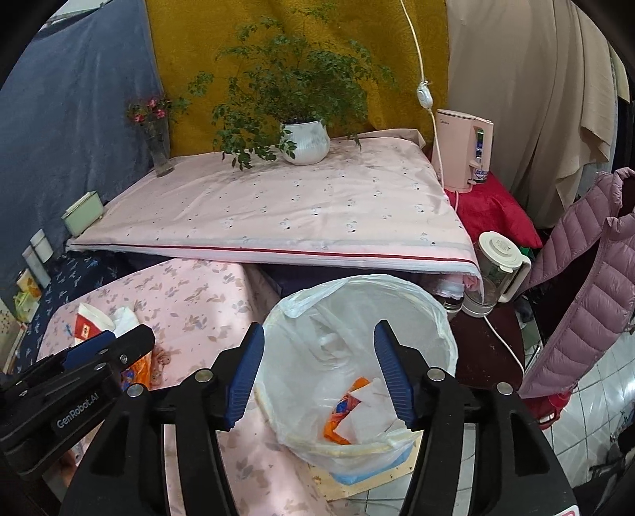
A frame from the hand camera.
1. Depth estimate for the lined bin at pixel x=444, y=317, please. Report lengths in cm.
28.5 cm.
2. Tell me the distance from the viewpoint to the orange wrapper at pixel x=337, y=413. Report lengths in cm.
41.4 cm.
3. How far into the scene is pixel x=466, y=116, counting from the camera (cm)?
49.1 cm.
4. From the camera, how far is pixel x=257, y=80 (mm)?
510 mm.
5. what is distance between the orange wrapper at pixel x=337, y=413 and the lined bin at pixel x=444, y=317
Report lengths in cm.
28.2 cm.
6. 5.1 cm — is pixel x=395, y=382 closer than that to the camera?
No.
